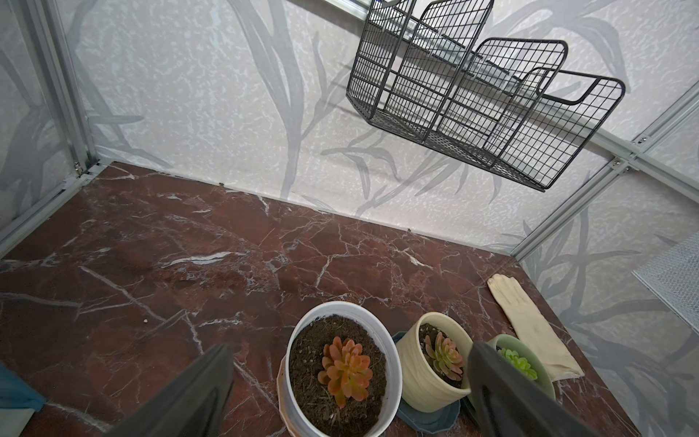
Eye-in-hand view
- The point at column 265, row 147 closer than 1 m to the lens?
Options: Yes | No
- Yes
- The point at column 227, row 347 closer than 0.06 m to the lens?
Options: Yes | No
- No
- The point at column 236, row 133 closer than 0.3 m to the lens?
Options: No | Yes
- No
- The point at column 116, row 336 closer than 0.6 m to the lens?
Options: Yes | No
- Yes
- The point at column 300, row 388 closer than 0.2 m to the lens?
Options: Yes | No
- No
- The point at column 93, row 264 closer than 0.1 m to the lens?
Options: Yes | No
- No
